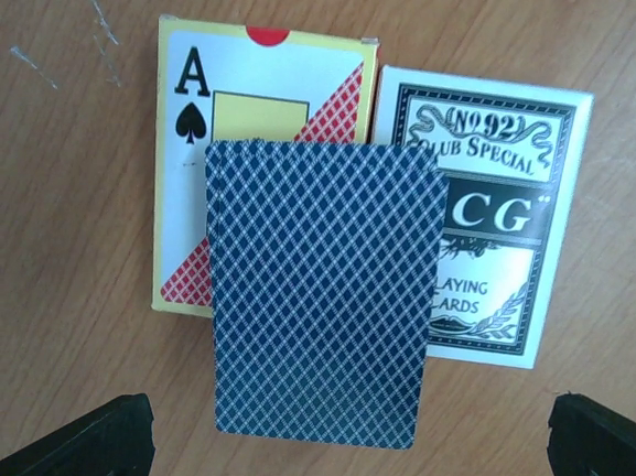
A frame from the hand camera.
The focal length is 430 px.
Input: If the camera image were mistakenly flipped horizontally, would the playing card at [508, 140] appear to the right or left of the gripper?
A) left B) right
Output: A)
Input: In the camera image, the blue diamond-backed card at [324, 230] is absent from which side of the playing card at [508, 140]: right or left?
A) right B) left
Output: A)
